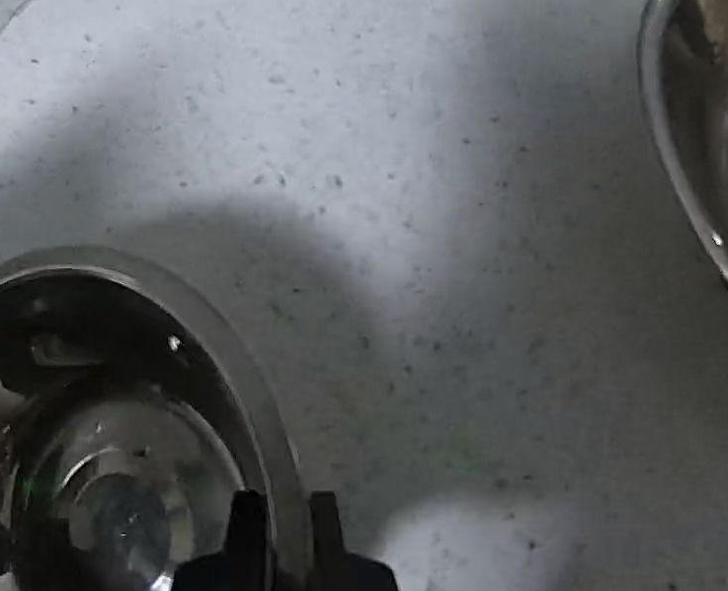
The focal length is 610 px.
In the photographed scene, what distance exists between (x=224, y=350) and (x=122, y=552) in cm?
7.7

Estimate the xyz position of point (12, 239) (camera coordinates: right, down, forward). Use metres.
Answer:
(-0.119, -0.022, 0.182)

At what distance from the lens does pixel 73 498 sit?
0.496 feet

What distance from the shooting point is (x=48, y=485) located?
0.151m

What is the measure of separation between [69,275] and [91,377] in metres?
0.035

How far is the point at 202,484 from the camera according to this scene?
0.486 ft

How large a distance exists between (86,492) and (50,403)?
2.8 centimetres

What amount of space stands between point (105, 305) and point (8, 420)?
2.19 inches

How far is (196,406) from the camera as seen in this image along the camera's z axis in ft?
0.484

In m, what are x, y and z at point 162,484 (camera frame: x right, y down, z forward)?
(-0.053, 0.051, 0.150)

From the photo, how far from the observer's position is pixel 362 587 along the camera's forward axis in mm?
87

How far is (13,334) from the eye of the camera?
137mm

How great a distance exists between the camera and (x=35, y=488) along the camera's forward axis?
15.0 cm

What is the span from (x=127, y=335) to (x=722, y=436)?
0.149 meters

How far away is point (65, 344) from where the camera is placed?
0.142 m

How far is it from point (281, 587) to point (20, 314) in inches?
3.70

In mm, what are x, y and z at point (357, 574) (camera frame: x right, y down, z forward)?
(0, 45, 91)

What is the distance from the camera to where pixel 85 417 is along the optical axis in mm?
152
